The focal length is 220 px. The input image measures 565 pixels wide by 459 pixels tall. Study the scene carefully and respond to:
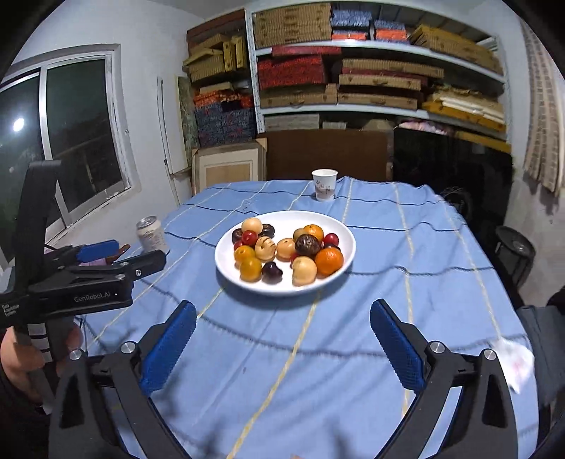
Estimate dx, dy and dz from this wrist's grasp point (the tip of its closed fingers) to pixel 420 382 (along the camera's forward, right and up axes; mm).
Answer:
(-79, 44, -11)

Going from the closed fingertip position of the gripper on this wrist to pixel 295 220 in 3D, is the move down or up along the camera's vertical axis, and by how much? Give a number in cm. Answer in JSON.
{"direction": "up", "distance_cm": 8.2}

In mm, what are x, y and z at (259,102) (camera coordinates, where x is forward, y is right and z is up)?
(1302, -176, 972)

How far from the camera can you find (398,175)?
1191 millimetres

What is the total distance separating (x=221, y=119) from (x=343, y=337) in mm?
1756

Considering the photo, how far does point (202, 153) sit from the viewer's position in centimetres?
156.1

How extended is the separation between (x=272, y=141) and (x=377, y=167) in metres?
0.739

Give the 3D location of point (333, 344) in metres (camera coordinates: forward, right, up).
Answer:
(0.248, 0.062, -0.131)

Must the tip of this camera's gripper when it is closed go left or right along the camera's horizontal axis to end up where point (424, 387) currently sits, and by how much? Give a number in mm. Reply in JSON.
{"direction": "right", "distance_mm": 42}

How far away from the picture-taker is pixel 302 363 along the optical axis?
0.756ft

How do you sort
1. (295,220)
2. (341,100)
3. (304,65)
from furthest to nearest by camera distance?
1. (341,100)
2. (304,65)
3. (295,220)

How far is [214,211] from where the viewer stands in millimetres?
631

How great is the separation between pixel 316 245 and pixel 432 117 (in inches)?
54.52

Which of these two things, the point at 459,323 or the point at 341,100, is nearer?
the point at 459,323

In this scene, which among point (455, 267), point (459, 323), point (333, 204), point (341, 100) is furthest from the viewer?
point (341, 100)

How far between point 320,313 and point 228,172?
1450 millimetres

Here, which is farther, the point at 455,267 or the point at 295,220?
the point at 295,220

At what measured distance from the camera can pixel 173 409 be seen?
17.2 centimetres

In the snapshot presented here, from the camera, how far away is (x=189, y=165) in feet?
5.342

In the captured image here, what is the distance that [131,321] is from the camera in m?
0.288

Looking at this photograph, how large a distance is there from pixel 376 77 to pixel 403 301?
1.346 m

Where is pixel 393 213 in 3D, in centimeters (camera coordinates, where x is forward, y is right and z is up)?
(52.9, 29.2, 7.2)

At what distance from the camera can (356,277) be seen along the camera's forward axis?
348 mm

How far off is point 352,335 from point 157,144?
5.497 feet

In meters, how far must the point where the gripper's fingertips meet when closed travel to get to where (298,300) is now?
0.200

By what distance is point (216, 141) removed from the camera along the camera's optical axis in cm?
160.7

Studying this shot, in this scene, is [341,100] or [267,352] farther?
[341,100]
